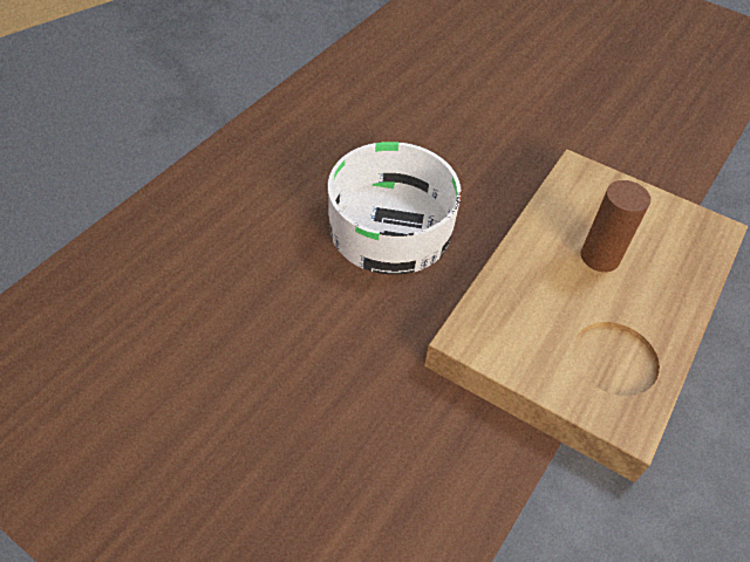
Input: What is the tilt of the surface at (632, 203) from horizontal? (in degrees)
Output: 0
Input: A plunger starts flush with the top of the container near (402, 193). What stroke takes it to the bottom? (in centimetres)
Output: 3
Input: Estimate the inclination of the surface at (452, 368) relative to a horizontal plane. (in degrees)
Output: 90
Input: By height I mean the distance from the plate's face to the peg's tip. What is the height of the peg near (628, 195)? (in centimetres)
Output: 5
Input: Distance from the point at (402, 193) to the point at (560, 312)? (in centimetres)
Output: 14
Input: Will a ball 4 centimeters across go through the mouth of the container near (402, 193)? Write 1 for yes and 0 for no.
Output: 1
